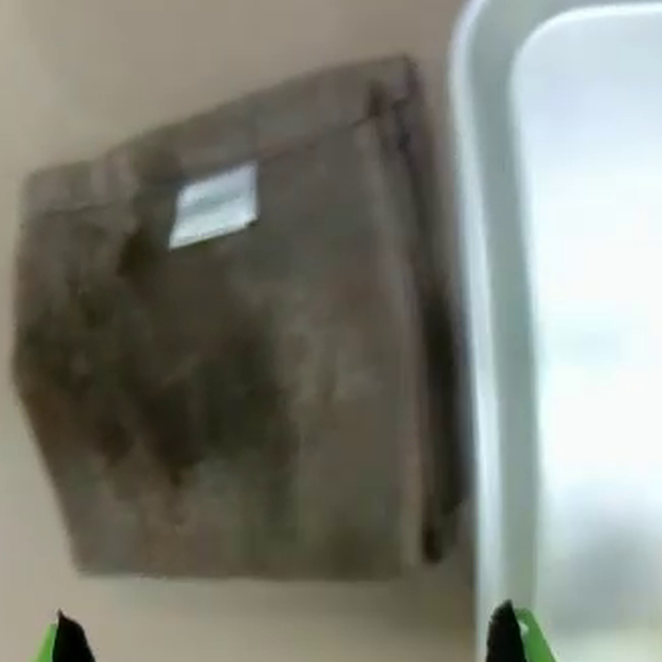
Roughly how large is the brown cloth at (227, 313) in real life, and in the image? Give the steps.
Real size: about 16.9 cm
Opposite edges: (206, 113), (255, 577)
Size in pixels = sqrt((255 - 206)^2 + (577 - 113)^2) = 467 px
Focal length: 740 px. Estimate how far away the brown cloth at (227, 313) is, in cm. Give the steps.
Distance = focal length * real size / size in pixels = 740 * 16.9 / 467 = 26.8 cm
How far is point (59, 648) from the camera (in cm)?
12.4
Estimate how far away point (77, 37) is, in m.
0.291
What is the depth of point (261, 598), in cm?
26.9
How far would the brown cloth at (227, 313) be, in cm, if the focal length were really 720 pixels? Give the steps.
Distance = focal length * real size / size in pixels = 720 * 16.9 / 467 = 26.1 cm
